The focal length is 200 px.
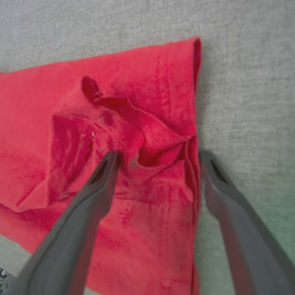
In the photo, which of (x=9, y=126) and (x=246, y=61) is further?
(x=9, y=126)

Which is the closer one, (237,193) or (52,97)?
(237,193)

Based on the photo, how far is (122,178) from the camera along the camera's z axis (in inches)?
4.31

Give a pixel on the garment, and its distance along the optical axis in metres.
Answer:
(18,123), 0.146 metres

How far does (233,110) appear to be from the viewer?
89 mm

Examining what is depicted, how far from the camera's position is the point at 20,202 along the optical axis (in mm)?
140

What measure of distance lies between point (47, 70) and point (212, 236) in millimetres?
138

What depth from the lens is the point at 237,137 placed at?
0.089 meters

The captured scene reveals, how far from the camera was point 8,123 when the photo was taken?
15.2 centimetres

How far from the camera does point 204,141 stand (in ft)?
0.318

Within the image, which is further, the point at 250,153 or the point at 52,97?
the point at 52,97

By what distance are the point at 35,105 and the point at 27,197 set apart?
0.203 ft

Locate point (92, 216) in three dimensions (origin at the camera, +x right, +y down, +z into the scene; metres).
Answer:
(-0.020, 0.025, 0.074)

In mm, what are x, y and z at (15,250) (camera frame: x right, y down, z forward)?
(-121, 94, 184)

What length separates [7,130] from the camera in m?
0.154

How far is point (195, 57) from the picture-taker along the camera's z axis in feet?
0.303

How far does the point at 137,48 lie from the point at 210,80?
41 millimetres

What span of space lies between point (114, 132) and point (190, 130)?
4.0 centimetres
